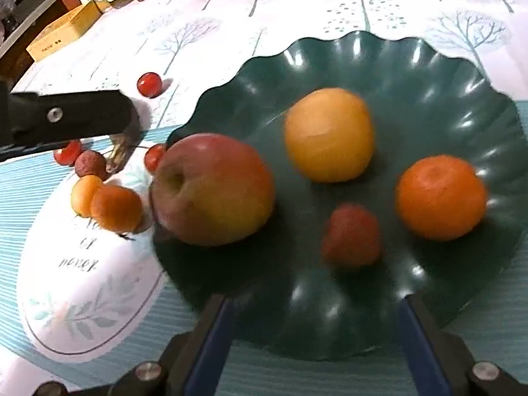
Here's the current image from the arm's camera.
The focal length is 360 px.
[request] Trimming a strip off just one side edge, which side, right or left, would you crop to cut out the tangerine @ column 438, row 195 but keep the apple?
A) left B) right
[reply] B) right
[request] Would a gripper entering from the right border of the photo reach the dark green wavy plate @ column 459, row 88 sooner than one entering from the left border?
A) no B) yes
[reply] B) yes
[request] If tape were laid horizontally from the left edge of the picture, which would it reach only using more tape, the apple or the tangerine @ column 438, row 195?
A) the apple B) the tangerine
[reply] B) the tangerine
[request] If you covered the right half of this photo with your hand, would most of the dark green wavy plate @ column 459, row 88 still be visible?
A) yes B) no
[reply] B) no
